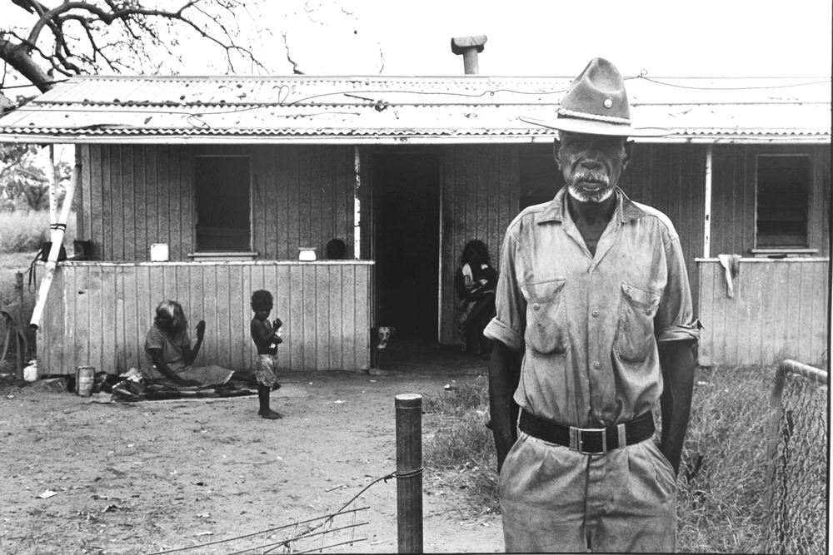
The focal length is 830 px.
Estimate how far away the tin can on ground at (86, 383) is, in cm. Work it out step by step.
Opposite edges: (85, 366), (85, 397)
Physical size ≈ 32.6 cm
Size in pixels = 397 − 366 = 31 px
Depth = focal length × physical size ÷ size in pixels = 830 × 32.6 ÷ 31 = 872.8 cm
